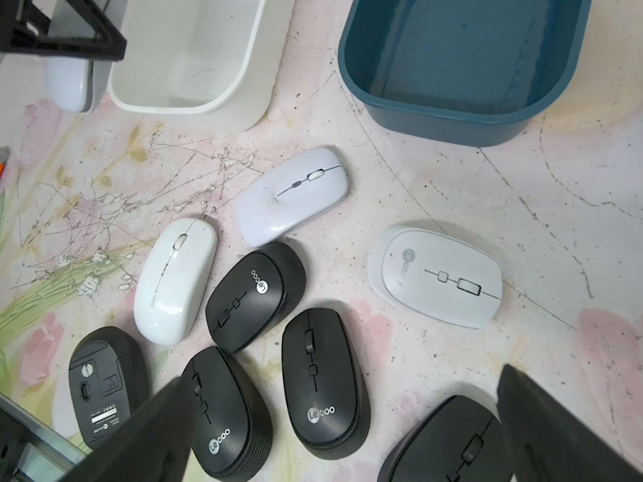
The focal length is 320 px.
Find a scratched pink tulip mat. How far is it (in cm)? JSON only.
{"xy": [584, 246], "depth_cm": 23.4}
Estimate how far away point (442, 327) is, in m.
0.25
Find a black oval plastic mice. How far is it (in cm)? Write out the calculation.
Pixel: (326, 382)
Edge pixels: (284, 392), (362, 375)
Span in the image = √((362 − 284)² + (392 − 375)²) = 80 px
Real span ≈ 6.0 cm
Distance = focal length × real span / span in the image = 320 × 6.0 / 80 = 24.0 cm
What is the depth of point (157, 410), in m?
0.08
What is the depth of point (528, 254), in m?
0.24
